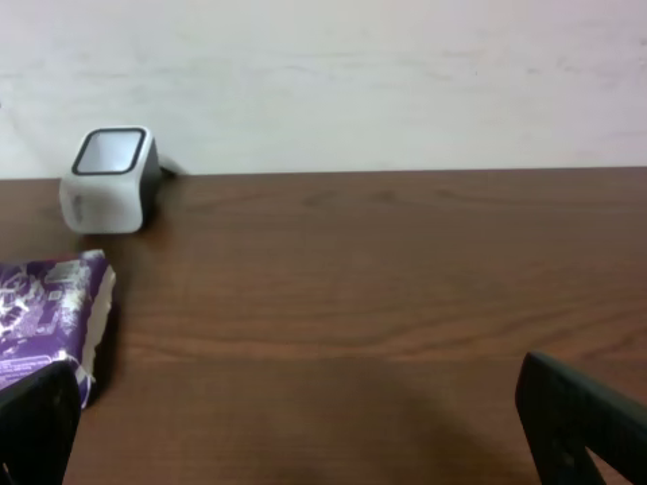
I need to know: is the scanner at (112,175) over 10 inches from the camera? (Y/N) Y.
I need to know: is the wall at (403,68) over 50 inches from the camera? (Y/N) N.
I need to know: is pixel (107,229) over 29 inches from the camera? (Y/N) N.
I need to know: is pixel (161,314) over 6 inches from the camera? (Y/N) Y.
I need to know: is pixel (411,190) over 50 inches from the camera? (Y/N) N.
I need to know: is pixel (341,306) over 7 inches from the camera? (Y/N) Y.
